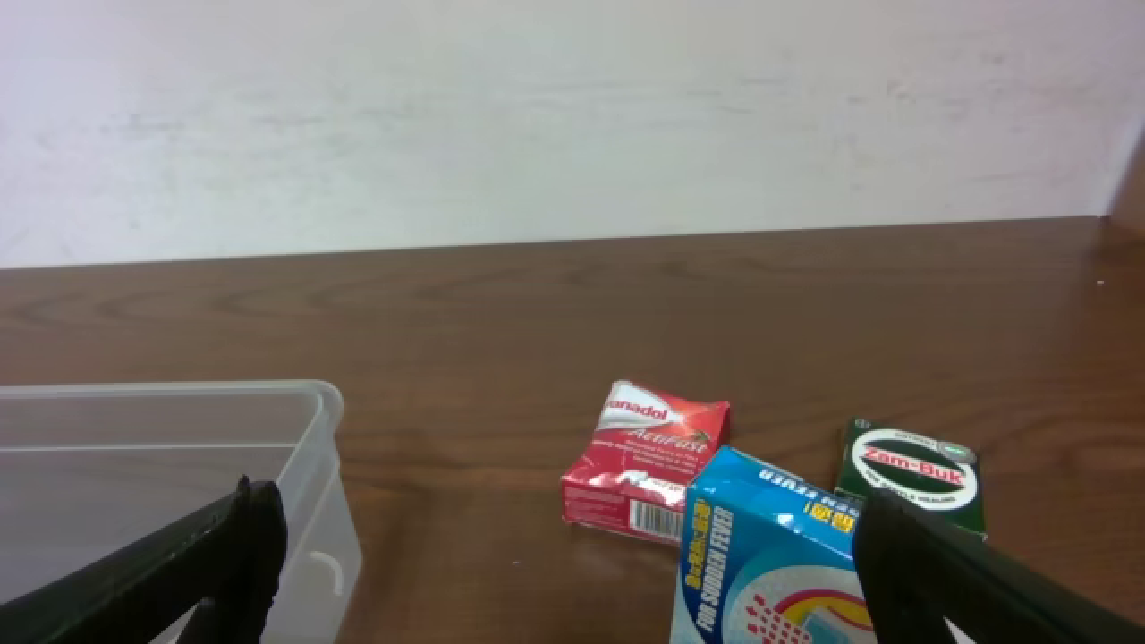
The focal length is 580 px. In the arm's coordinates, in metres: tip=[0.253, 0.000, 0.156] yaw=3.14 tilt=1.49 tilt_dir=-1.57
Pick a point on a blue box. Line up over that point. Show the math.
Blue box: pixel (770, 589)
Spot straight below the gripper: below the image
Gap right in the image ≈ 0.055 m
Gap up in the image ≈ 0.052 m
Image right, in the arm's axes = (cos(yaw), sin(yaw)) = (cos(3.14), sin(3.14)) = (-1.000, 0.002)
Image up, in the arm's axes = (-sin(yaw), cos(yaw)) = (-0.002, -1.000)
Move = gap right × image right + gap up × image up = 0.055 × (-1.000, 0.002) + 0.052 × (-0.002, -1.000) = (-0.055, -0.052) m
Goal = tip + move = (0.253, 0.000) + (-0.055, -0.052) = (0.198, -0.052) m
Length of the move = √((-0.055)² + (-0.052)²) = 0.076 m
Lined up already (within 0.02 m)? 0.076 ≥ 0.02, so no
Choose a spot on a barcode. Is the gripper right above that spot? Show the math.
Barcode: pixel (653, 519)
Spot straight below the gripper: below the image
Gap right in the image ≈ 0.027 m
Gap up in the image ≈ 0.129 m
Image right, in the arm's axes = (cos(yaw), sin(yaw)) = (cos(3.14), sin(3.14)) = (-1.000, 0.002)
Image up, in the arm's axes = (-sin(yaw), cos(yaw)) = (-0.002, -1.000)
Move = gap right × image right + gap up × image up = 0.027 × (-1.000, 0.002) + 0.129 × (-0.002, -1.000) = (-0.027, -0.129) m
Goal = tip + move = (0.253, 0.000) + (-0.027, -0.129) = (0.226, -0.129) m
Length of the move = √((-0.027)² + (-0.129)²) = 0.132 m
Lined up (within 0.02 m)? 0.132 ≥ 0.02, so no
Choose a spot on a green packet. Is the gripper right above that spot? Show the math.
Green packet: pixel (924, 467)
Spot straight below the gripper: below the image
Gap right in the image ≈ 0.163 m
Gap up in the image ≈ 0.148 m
Image right, in the arm's axes = (cos(yaw), sin(yaw)) = (cos(3.14), sin(3.14)) = (-1.000, 0.002)
Image up, in the arm's axes = (-sin(yaw), cos(yaw)) = (-0.002, -1.000)
Move = gap right × image right + gap up × image up = 0.163 × (-1.000, 0.002) + 0.148 × (-0.002, -1.000) = (-0.163, -0.148) m
Goal = tip + move = (0.253, 0.000) + (-0.163, -0.148) = (0.090, -0.148) m
Length of the move = √((-0.163)² + (-0.148)²) = 0.220 m
Lined up (within 0.02 m)? 0.220 ≥ 0.02, so no
